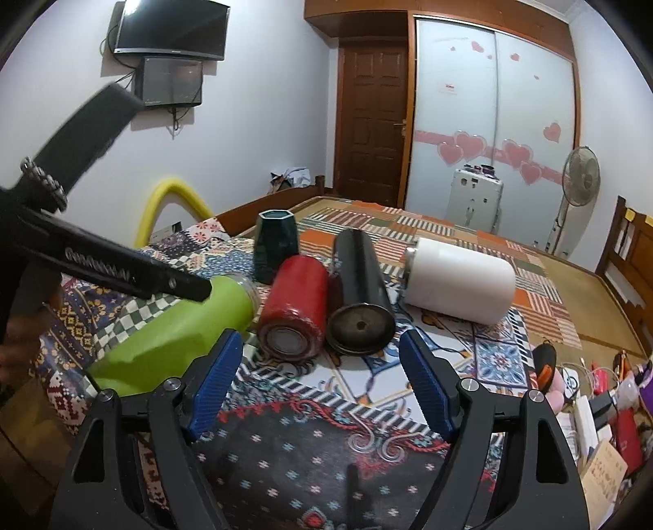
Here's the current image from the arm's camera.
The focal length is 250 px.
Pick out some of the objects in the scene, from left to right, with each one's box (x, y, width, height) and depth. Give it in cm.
green bottle: [89, 273, 171, 123], 15.1 cm
yellow curved tube: [135, 178, 79, 70], 141.6 cm
wooden chair: [216, 175, 109, 61], 91.9 cm
dark green cup: [253, 210, 47, 75], 32.2 cm
red can: [258, 255, 70, 107], 19.8 cm
brown wooden door: [335, 42, 72, 164], 230.0 cm
white suitcase: [445, 168, 58, 65], 147.9 cm

